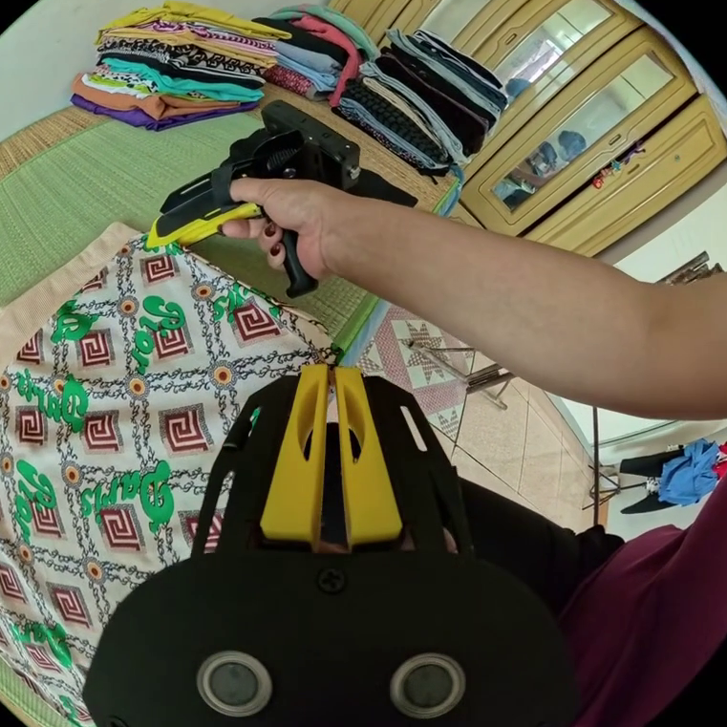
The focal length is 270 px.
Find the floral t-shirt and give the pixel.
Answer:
[90, 408]

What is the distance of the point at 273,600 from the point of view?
0.128 feet

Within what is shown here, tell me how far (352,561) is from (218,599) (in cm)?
3.1

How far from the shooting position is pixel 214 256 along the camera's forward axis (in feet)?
0.873

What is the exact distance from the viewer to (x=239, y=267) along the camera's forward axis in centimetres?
27.6

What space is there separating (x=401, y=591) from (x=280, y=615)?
0.084 feet

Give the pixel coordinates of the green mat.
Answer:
(13,217)

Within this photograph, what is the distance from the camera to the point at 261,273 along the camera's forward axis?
287 mm

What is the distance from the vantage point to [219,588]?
0.038 metres

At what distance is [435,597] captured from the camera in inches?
1.68

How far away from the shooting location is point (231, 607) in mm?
36

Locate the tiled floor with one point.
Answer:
(520, 446)

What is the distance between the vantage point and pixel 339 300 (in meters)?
0.325

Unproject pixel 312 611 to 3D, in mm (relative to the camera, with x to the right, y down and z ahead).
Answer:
(-9, 49, 38)

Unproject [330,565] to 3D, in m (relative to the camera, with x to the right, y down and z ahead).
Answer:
(-0.006, 0.043, 0.048)

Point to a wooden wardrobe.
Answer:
[577, 102]
